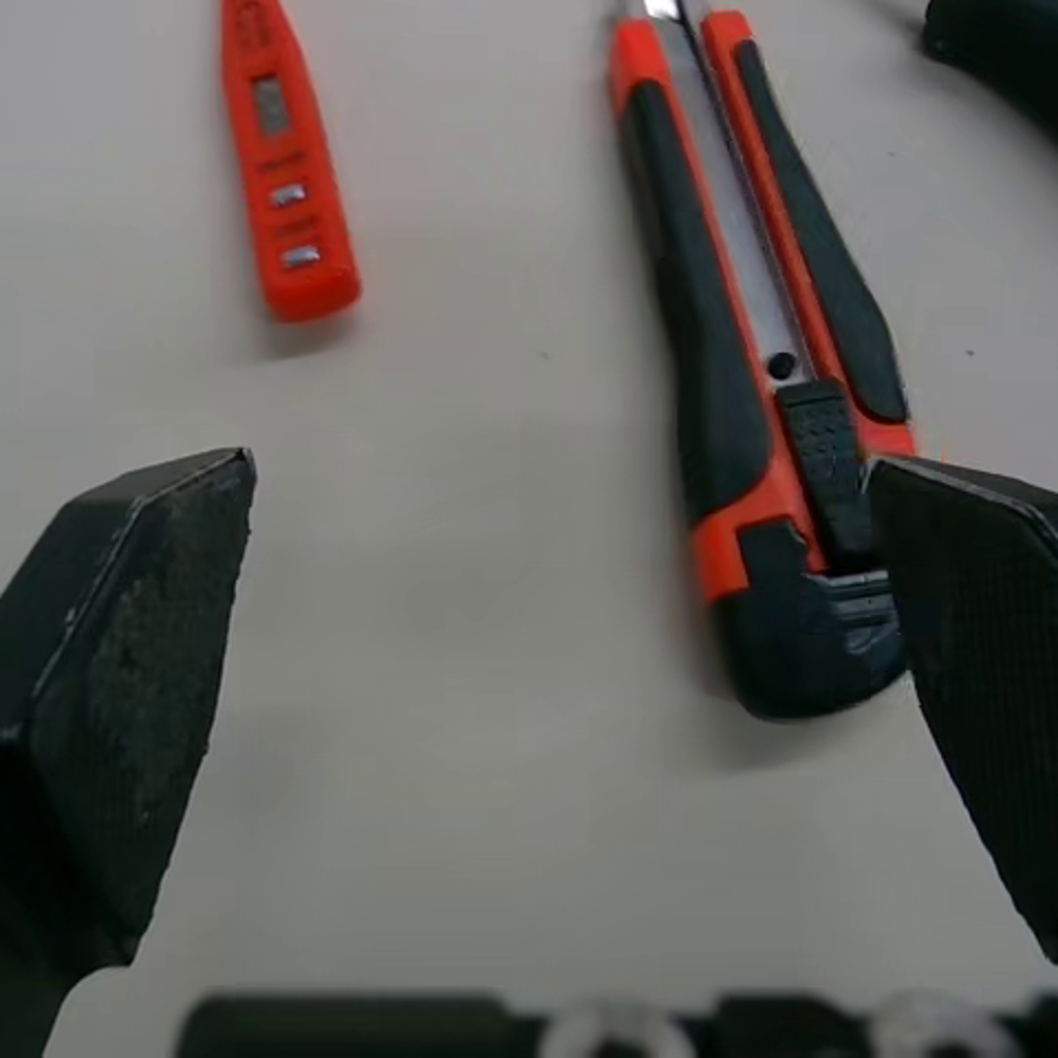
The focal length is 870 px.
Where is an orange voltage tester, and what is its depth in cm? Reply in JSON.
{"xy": [309, 276], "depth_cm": 17.2}
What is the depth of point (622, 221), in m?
0.187
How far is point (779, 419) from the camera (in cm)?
15.5
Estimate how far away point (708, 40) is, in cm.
20.9
